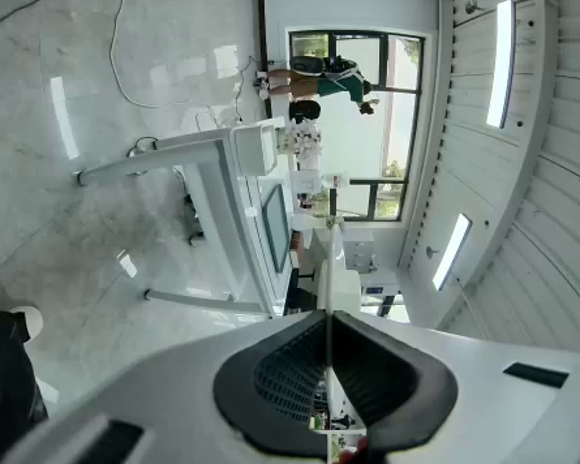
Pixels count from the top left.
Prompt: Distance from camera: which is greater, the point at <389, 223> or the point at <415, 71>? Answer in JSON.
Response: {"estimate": "point at <389, 223>"}

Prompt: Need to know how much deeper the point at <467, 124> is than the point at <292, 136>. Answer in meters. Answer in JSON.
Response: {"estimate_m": 0.93}

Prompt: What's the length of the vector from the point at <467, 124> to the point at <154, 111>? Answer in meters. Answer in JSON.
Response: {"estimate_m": 3.32}

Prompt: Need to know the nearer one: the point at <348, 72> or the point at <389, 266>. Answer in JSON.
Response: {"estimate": "point at <348, 72>"}

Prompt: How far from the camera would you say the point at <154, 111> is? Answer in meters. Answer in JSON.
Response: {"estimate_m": 1.02}

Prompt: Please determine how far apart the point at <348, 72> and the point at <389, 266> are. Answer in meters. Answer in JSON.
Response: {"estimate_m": 4.15}

